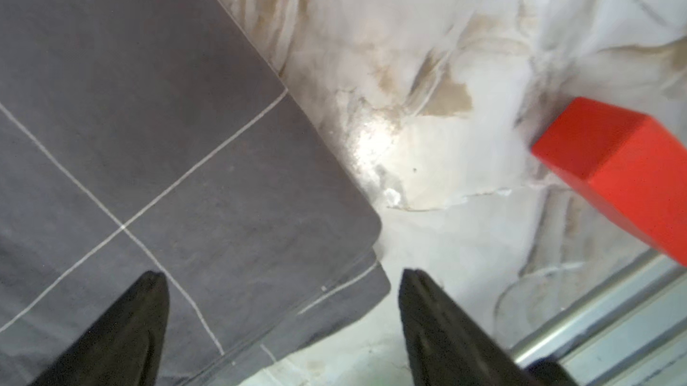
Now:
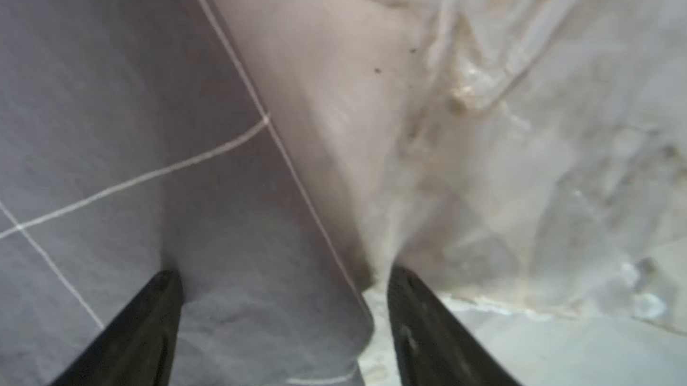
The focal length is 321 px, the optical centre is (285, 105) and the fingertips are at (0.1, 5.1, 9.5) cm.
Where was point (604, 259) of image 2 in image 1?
[359, 170]
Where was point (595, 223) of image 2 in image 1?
[346, 149]
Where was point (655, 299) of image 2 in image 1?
[393, 191]
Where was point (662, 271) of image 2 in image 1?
[389, 171]
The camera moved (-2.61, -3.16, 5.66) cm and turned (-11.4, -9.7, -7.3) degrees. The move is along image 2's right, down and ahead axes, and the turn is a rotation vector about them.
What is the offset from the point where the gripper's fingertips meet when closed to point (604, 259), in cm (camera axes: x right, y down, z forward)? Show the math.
Match in image 1: (359, 170)
Lens distortion: small
Corrected for the turn = (359, 170) rotated by (11.4, 9.7, 7.3) degrees = (411, 120)
Disparity in x = 411 - 604 = -193 px
Pixels from centre = 411 - 285 = 126 px
Depth = (focal length * move right - pixels from centre * move ahead) / disparity = (321 * (-2.61) - 126 * 5.66) / (-193) = (-837.81 - 713.16) / (-193) = -1550.97 / (-193) = 8.0 cm
Right of the camera ~ 8.0 cm
Down from the camera ~ 3.6 cm
Offset = (right, down, depth) - fingertips = (8.0, 3.6, 8.0) - (0.1, 5.1, 9.5) = (7.9, -1.5, -1.5) cm
Between the fingers? no
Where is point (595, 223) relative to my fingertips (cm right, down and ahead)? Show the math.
Match in image 1: (346, 149)
Lens distortion: small
Corrected for the turn = (346, 149) rotated by (11.4, 9.7, 7.3) degrees = (402, 97)
Disparity in x = 402 - 595 = -193 px
Pixels from centre = 402 - 285 = 117 px
Depth = (focal length * move right - pixels from centre * move ahead) / disparity = (321 * (-2.61) - 117 * 5.66) / (-193) = (-837.81 - 662.22) / (-193) = -1500.03 / (-193) = 7.8 cm
Right of the camera ~ 7.5 cm
Down from the camera ~ 2.7 cm
Offset = (right, down, depth) - fingertips = (7.5, 2.7, 7.8) - (0.1, 5.1, 9.5) = (7.4, -2.4, -1.7) cm
Between the fingers? no
